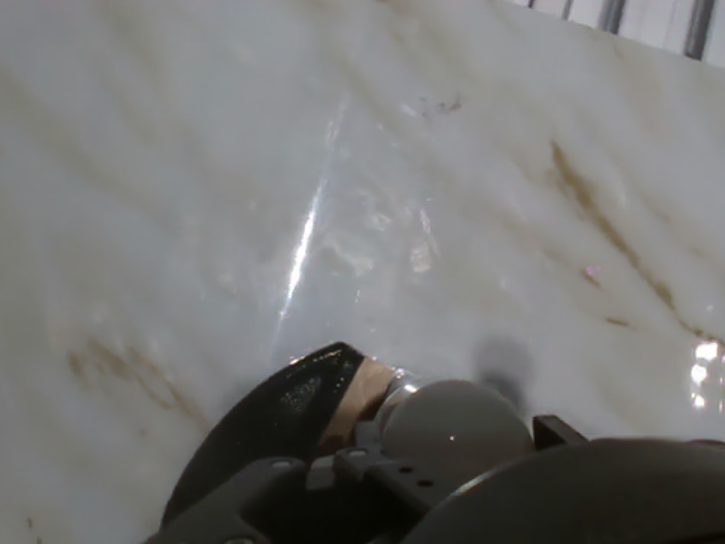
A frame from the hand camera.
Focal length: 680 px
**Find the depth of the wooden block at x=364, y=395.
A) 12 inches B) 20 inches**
A

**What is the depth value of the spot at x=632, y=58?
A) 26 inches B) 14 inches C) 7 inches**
B

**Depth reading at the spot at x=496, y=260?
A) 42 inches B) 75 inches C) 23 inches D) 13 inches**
D

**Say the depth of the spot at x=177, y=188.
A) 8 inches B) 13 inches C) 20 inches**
B

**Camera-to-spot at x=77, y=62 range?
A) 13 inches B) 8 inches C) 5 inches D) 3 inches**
A

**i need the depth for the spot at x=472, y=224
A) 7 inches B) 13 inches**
B

